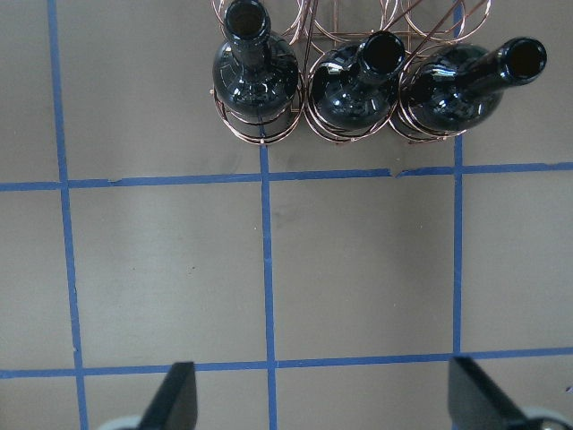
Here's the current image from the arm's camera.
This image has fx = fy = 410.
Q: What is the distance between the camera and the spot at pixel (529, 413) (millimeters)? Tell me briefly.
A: Around 539 mm.
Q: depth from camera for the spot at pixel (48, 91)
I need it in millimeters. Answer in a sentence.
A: I'd estimate 493 mm.
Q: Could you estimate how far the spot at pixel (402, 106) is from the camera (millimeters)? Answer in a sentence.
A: The depth is 393 mm.
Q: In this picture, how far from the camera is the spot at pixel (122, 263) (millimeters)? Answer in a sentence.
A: It's roughly 514 mm from the lens.
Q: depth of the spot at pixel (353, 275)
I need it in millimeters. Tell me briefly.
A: About 518 mm from the camera.
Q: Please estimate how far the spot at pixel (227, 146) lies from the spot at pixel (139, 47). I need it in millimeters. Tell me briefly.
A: Around 155 mm, point to point.
